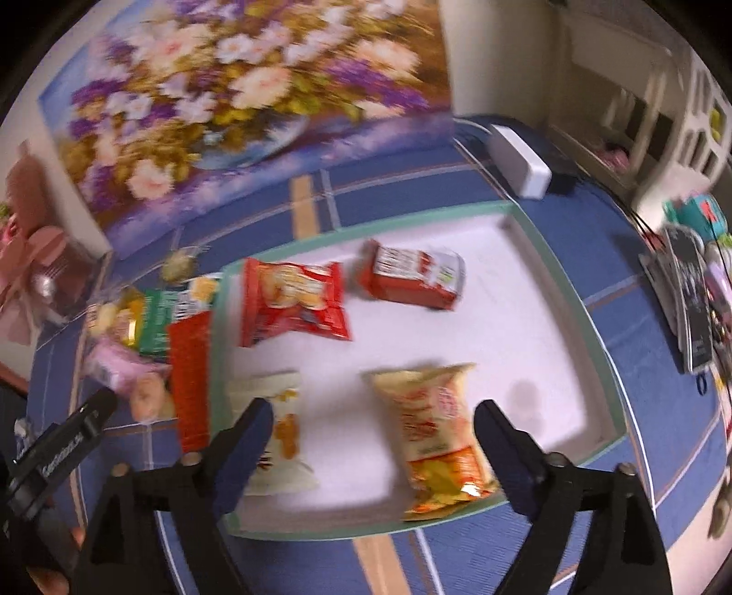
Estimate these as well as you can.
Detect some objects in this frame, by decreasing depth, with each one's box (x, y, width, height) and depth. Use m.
- white rectangular box: [488, 125, 64, 74]; 0.245 m
- green packet: [139, 274, 82, 84]; 0.234 m
- red snack packet: [167, 311, 44, 142]; 0.214 m
- white tray: [212, 204, 413, 335]; 0.209 m
- red snack packet: [357, 239, 108, 71]; 0.203 m
- red snack packet: [242, 258, 109, 89]; 0.186 m
- orange yellow snack package: [226, 373, 92, 123]; 0.161 m
- orange yellow snack package: [372, 364, 126, 156]; 0.133 m

